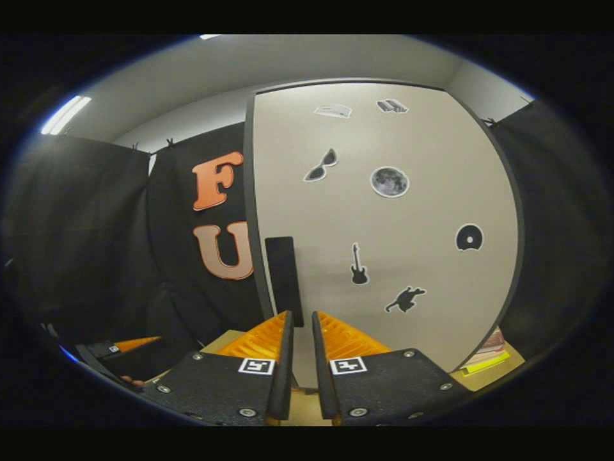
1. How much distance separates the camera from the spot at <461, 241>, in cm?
20.4 centimeters
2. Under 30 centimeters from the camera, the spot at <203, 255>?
nope
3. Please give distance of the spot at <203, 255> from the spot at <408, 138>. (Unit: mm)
787 millimeters
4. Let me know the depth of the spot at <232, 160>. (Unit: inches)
30.4 inches
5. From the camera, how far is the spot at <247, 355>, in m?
0.074 meters
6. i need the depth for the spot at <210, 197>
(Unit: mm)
769 millimeters
